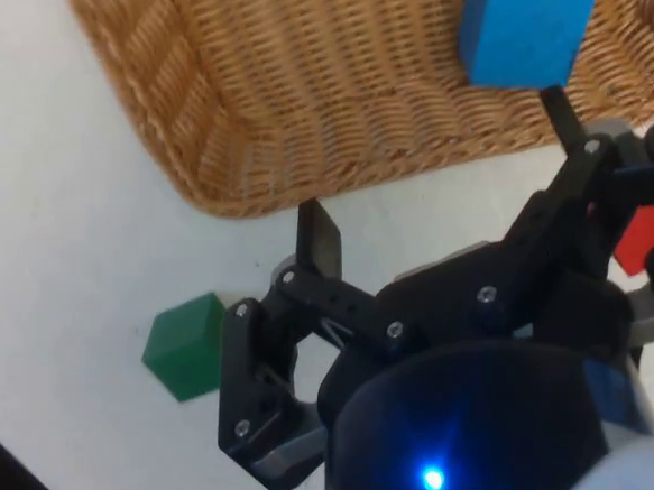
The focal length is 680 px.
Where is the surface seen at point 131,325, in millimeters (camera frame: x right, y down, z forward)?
(-146, 60, 513)

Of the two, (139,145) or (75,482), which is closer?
(139,145)

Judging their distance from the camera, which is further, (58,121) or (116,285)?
(116,285)

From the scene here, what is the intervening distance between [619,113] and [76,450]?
0.503 m

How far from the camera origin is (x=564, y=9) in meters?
0.311

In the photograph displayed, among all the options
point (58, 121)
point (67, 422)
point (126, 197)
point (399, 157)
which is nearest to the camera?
point (399, 157)

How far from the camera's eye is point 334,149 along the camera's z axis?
0.384 m

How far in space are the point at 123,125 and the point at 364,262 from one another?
182mm

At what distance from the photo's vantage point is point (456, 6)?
0.364m

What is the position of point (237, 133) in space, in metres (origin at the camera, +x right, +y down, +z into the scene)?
(-0.053, -0.065, 0.402)

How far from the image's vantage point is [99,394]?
555mm

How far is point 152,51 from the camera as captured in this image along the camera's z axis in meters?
0.350

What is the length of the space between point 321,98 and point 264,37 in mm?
46

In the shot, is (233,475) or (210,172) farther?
(233,475)

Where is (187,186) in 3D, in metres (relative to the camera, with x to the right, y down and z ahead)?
(-0.076, -0.032, 0.375)

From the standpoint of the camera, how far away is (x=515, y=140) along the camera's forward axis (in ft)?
1.178

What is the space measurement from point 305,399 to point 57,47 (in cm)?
31.8

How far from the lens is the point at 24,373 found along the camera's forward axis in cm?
54.2

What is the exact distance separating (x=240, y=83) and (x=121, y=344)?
0.241 meters

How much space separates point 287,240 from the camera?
467 millimetres

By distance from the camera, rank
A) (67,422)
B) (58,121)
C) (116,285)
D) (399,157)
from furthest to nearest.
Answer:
(67,422)
(116,285)
(58,121)
(399,157)

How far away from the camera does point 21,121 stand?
16.54 inches

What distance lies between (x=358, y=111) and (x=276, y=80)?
0.162 ft
